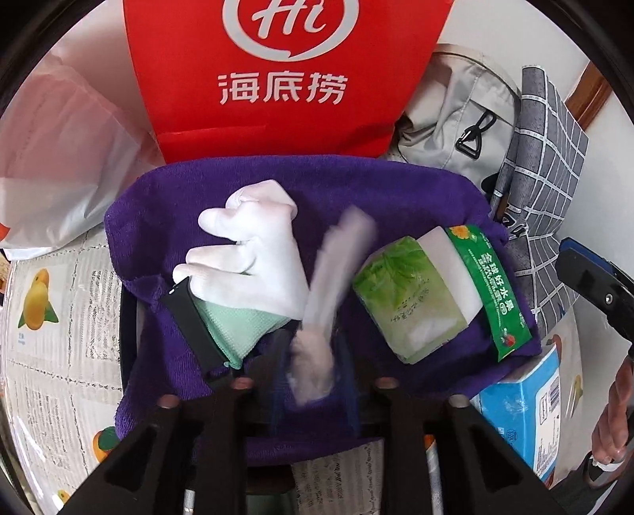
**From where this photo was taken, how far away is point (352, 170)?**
~196 mm.

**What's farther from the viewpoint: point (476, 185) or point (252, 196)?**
Point (476, 185).

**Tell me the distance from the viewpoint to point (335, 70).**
~130 mm.

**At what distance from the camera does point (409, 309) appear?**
~150 mm.

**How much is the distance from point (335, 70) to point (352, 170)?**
~90 mm.

